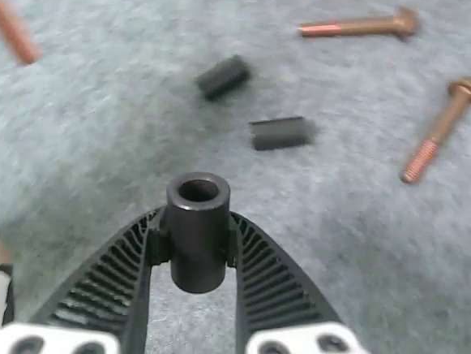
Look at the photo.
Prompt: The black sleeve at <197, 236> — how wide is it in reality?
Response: 2.2 cm.

